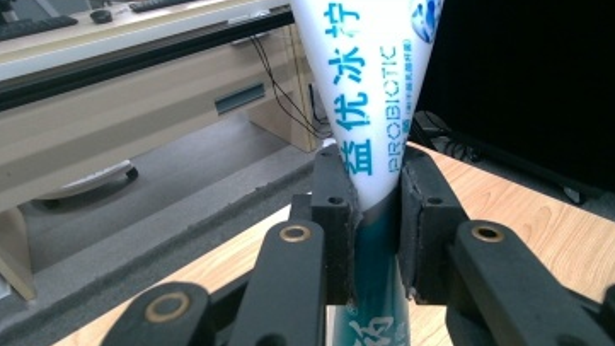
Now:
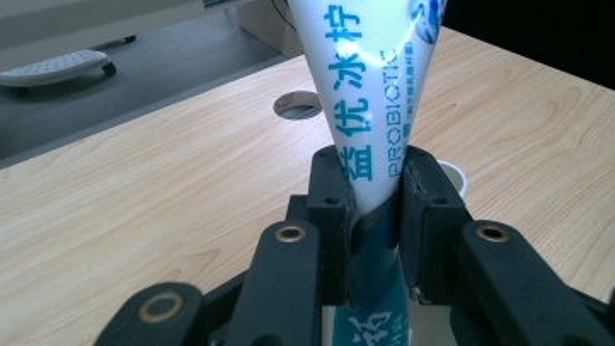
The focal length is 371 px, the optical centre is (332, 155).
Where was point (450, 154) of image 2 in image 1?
hidden
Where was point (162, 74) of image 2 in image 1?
[181, 173]
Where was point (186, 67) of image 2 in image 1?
[202, 164]
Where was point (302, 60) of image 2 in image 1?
hidden
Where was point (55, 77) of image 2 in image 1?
[83, 187]
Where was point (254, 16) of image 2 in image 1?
[262, 110]
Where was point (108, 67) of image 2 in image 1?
[131, 172]
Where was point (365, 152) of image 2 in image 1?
moved
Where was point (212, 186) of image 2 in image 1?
hidden
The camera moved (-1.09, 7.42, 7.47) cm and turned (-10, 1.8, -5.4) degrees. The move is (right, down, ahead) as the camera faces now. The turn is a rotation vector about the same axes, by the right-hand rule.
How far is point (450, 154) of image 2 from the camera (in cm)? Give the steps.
Match in image 1: hidden, so can't triangulate
Depth ≈ 29.6 cm
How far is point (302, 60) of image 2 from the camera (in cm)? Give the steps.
Match in image 1: hidden, so can't triangulate
Depth ≈ 42.6 cm
